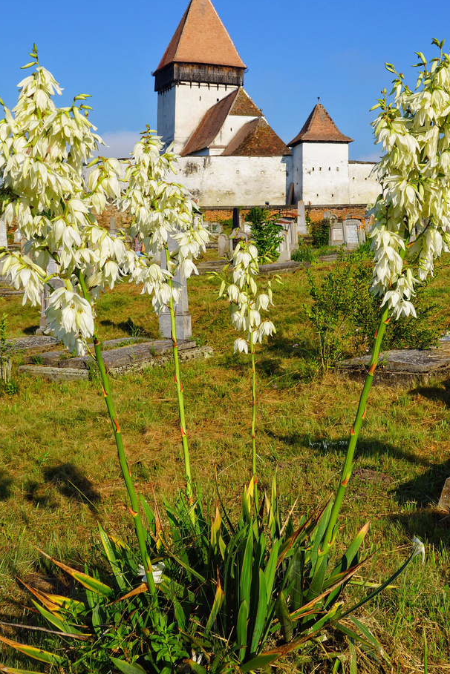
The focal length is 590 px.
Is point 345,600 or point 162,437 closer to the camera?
point 345,600

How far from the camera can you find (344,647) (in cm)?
217

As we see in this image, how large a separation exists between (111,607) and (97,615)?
7 cm

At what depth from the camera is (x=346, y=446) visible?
472cm

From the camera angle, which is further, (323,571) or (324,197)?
(324,197)

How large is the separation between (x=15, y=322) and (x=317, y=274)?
616 cm

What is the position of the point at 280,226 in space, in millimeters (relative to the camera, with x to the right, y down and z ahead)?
(1594, -3189, 16826)

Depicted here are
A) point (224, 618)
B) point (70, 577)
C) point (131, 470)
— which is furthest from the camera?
point (131, 470)

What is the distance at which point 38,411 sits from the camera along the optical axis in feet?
19.6

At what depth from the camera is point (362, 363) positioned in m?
6.41

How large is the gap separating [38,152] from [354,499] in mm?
2876

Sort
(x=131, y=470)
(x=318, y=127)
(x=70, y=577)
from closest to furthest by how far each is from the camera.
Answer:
(x=70, y=577), (x=131, y=470), (x=318, y=127)

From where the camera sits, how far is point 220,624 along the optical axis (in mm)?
2080

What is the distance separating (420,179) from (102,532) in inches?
70.1

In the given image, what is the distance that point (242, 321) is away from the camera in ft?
9.89

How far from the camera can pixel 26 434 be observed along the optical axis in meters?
5.36

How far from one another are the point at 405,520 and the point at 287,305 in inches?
272

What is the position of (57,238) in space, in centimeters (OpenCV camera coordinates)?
(-51, -30, 177)

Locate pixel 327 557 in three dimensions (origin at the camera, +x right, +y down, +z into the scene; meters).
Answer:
(0.37, 0.80, 2.15)

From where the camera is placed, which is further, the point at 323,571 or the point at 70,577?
the point at 70,577

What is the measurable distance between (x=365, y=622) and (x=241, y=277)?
1.60 m

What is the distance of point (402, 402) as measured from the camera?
561 centimetres

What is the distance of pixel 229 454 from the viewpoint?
183 inches
